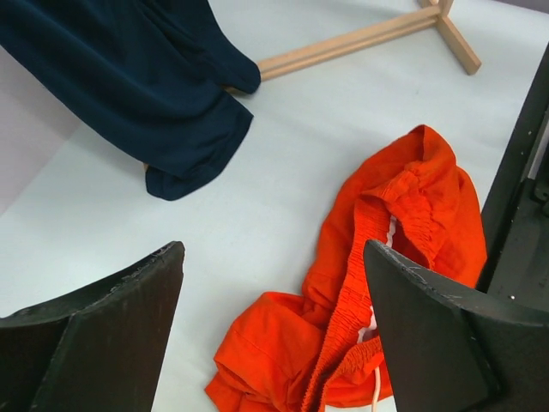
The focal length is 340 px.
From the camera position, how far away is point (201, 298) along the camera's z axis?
492 mm

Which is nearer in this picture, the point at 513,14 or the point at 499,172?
the point at 499,172

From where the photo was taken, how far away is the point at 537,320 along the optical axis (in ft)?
0.20

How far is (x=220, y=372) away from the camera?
1.333 feet

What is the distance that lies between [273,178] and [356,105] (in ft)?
0.66

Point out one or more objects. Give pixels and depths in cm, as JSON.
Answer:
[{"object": "orange shorts", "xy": [347, 296], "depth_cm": 39.8}]

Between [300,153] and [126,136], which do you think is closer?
[126,136]

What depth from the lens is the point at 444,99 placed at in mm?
576

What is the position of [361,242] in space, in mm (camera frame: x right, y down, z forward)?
(107, 43, 426)

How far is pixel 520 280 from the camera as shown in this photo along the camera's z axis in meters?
0.45

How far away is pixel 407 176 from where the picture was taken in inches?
16.10

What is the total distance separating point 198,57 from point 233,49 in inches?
3.06

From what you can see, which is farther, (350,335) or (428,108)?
(428,108)

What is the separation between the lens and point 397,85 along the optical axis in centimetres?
59.6

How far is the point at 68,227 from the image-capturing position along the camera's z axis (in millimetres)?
559

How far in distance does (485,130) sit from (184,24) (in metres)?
0.52

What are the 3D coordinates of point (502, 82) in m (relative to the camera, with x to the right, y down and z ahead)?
(0.391, -0.219, 0.577)

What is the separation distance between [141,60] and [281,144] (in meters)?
0.25
